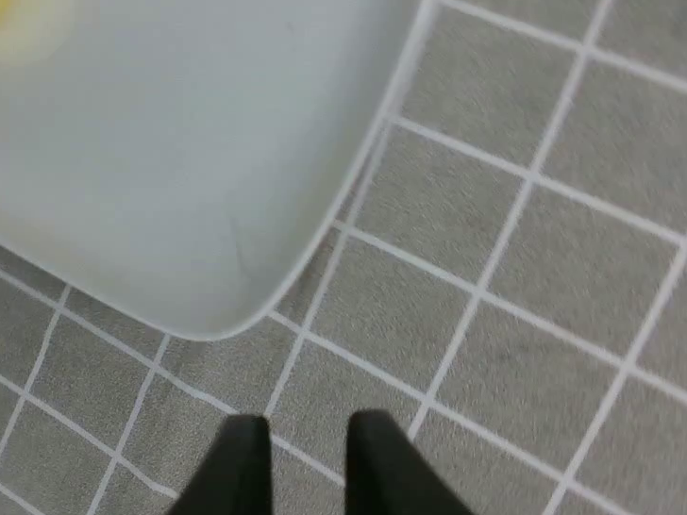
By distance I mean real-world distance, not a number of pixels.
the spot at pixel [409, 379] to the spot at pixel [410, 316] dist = 0.021 m
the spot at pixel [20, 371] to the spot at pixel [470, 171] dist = 0.197 m
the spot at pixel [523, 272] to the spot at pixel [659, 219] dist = 0.042 m
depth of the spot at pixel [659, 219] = 0.265 m
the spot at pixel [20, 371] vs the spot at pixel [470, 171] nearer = The spot at pixel [470, 171]
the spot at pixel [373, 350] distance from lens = 0.294 m
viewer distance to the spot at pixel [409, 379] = 0.291 m
